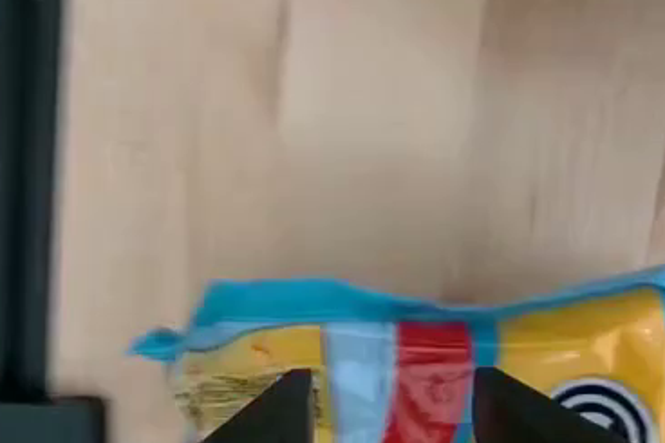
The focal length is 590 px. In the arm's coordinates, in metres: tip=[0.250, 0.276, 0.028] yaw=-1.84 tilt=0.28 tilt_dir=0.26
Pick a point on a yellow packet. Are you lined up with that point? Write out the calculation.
Yellow packet: at (566, 348)
Spot straight below the gripper: (402, 386)
Error right in the image ≈ 0.030 m
Error up in the image ≈ 0.007 m
Image right, in the arm's axes = (cos(yaw), sin(yaw)) = (cos(-1.84), sin(-1.84)) = (-0.266, -0.964)
Image up, in the arm's axes = (-sin(yaw), cos(yaw)) = (0.964, -0.266)
Move = error right × image right + error up × image up = 0.030 × (-0.266, -0.964) + 0.007 × (0.964, -0.266) = (-0.001, -0.031) m
New position = tip + move = (0.250, 0.276) + (-0.001, -0.031) = (0.249, 0.245) m
Distance to move = √((-0.001)² + (-0.031)²) = 0.031 m
Lined up (within 0.02 m)? 0.031 ≥ 0.02, so no
